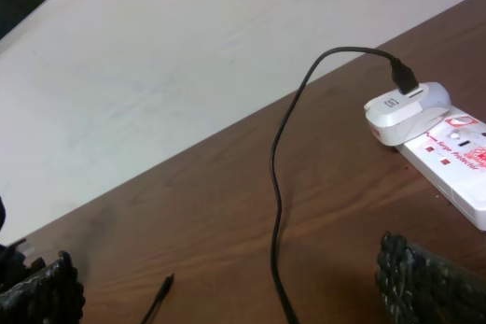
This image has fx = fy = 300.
* **the socket at [473, 162] side relative to gripper (left/right):** right
